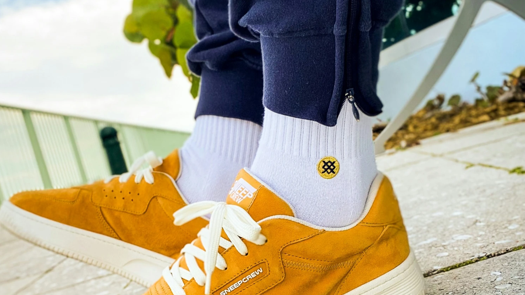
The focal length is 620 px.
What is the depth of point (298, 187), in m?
0.540
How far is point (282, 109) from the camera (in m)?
0.538
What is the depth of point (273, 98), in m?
0.541
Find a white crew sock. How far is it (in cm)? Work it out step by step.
Position in the image: (302, 159)
Edges: (260, 137), (368, 190)
Size in the image = sqrt((368 - 260)^2 + (190 - 137)^2) = 120 px
True size ≈ 10.6 cm
Distance = focal length * true size / size in the image = 620 * 10.6 / 120 = 54.8 cm
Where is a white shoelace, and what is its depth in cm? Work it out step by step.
Position in the image: (211, 242)
Edges: (170, 289), (241, 208)
Size in the image = sqrt((241 - 170)^2 + (289 - 208)^2) = 108 px
True size ≈ 8.9 cm
Distance = focal length * true size / size in the image = 620 * 8.9 / 108 = 51.1 cm
